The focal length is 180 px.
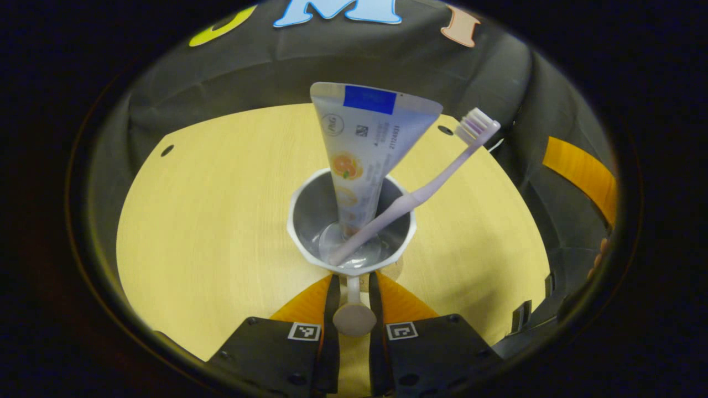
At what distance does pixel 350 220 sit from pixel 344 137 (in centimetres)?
6.9

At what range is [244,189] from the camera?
0.25 meters

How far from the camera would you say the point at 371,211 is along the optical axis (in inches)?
4.53

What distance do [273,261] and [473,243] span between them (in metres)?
0.30

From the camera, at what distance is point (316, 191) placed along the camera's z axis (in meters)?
0.12

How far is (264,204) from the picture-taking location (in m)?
0.24

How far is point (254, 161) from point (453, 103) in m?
0.60

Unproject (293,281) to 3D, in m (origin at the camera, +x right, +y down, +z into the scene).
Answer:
(-0.071, 0.104, 0.185)

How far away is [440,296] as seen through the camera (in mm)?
188

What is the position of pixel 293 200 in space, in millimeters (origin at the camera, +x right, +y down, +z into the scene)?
(-36, -3, 104)

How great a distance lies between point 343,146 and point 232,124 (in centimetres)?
48.4

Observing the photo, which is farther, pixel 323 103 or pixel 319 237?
pixel 319 237

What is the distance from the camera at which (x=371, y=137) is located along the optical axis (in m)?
0.07

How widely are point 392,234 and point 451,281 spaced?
0.16m

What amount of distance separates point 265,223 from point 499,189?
485 mm

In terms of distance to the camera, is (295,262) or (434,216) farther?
(434,216)

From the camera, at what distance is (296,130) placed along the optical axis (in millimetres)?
348

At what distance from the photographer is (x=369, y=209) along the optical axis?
0.11 meters

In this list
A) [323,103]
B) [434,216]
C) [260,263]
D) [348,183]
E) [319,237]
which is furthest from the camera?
[434,216]

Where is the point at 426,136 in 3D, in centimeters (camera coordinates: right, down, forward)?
(18.7, -19.5, 39.1)

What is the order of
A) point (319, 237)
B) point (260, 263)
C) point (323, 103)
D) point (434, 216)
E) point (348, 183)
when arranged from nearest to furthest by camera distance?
1. point (323, 103)
2. point (348, 183)
3. point (319, 237)
4. point (260, 263)
5. point (434, 216)

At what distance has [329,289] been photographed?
117mm

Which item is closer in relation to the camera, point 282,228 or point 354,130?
point 354,130
